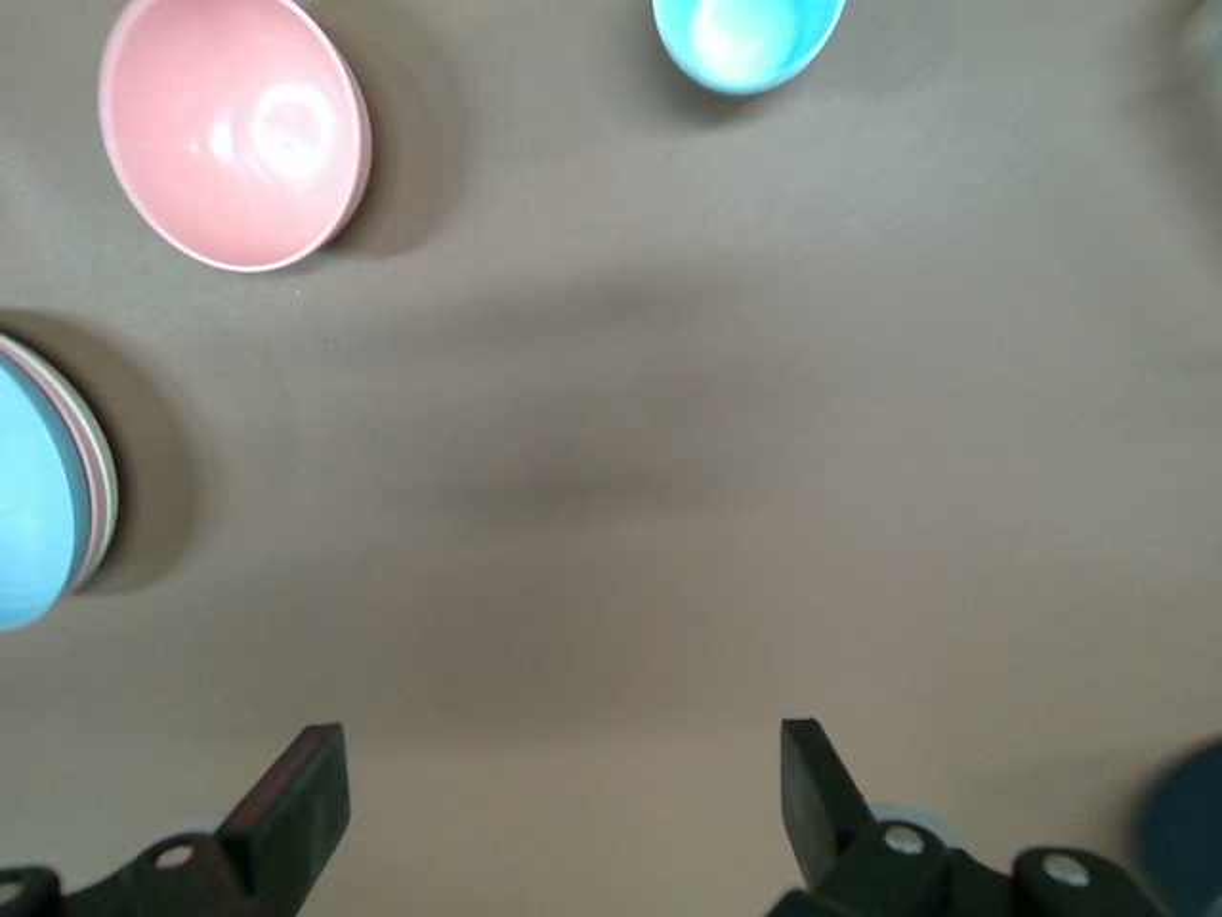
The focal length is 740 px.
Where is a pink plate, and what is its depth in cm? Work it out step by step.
Location: (231, 106)
Edge pixels: (104, 135), (369, 135)
Span in the image = 369 − 104 = 265 px
Real span ≈ 13.2 cm
Depth = focal length × real span / span in the image = 740 × 13.2 / 265 = 36.9 cm
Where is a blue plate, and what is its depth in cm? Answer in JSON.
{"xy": [44, 488], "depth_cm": 46.7}
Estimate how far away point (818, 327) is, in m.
0.40
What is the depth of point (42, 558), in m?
0.48
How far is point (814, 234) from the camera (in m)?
0.38
